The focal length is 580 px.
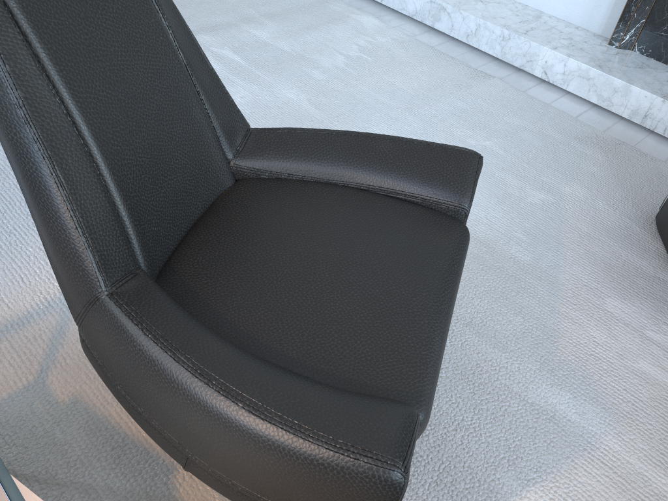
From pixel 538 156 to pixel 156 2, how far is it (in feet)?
5.08

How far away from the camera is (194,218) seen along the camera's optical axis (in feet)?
3.83

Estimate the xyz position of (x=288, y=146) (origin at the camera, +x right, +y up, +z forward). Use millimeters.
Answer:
(-101, 178, 1274)

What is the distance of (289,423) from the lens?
754mm

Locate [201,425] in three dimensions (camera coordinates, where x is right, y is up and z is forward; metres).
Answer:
(-0.18, -0.28, 0.81)

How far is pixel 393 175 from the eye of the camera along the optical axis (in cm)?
126

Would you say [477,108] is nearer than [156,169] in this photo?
No

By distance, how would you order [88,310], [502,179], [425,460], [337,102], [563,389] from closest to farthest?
[88,310] < [425,460] < [563,389] < [502,179] < [337,102]

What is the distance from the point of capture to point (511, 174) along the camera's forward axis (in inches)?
79.9

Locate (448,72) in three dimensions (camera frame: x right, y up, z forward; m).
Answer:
(0.51, 0.69, 2.57)

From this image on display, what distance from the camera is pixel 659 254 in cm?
179

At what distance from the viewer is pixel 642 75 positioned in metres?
2.42

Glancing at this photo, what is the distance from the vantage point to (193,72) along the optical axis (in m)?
1.12

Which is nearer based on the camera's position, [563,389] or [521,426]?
[521,426]

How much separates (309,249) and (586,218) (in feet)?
3.83

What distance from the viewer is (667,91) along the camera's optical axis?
2.33m

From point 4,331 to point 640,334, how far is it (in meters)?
1.57

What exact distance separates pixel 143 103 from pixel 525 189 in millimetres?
1384

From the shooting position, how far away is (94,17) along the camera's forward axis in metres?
0.91

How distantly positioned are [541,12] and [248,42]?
4.76ft

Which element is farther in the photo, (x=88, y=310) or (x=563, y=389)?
(x=563, y=389)

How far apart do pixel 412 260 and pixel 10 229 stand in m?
1.11

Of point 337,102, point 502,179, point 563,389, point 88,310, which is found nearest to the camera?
point 88,310
